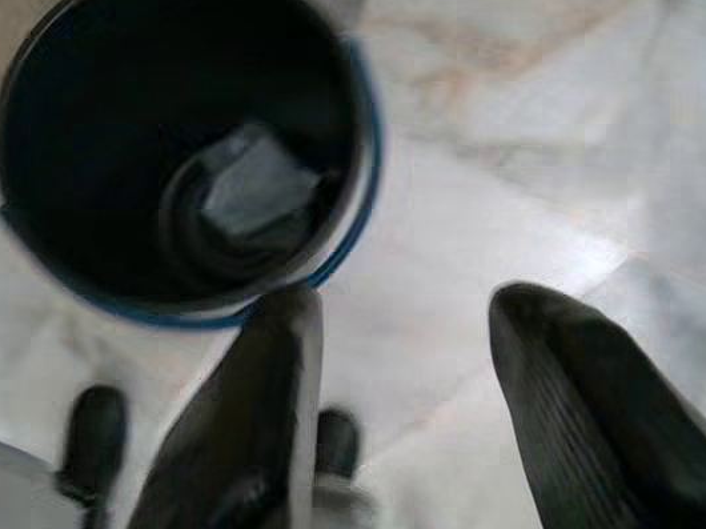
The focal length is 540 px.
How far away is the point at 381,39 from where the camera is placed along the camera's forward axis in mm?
700

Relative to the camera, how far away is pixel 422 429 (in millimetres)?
633

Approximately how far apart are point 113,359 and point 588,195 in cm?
61.7

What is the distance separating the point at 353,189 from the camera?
1.232 feet

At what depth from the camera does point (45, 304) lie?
65.5 cm

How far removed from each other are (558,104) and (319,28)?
1.303 ft

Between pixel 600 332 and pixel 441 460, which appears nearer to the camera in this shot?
pixel 600 332

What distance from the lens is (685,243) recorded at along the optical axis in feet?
2.185

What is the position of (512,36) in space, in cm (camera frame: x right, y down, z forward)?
(20.3, -29.2, 69.8)

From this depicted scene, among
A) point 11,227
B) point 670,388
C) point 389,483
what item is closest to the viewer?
point 670,388

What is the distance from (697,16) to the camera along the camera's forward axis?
2.296ft

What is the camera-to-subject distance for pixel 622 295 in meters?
0.659

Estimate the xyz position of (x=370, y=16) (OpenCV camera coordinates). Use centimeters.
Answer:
(2.3, -32.4, 70.5)

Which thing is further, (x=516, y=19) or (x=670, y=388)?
(x=516, y=19)

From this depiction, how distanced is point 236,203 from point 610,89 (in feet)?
1.604

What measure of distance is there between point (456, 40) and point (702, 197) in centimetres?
36.0

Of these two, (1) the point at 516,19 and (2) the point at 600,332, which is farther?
(1) the point at 516,19

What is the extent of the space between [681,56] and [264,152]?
538 millimetres

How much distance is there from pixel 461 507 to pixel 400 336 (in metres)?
0.208

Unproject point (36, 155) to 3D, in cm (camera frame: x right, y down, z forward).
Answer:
(-25.1, -8.7, 41.4)

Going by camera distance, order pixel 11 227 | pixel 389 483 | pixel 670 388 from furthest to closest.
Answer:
pixel 389 483 → pixel 11 227 → pixel 670 388

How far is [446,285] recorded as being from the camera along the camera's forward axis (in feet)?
2.150

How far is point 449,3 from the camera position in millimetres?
705
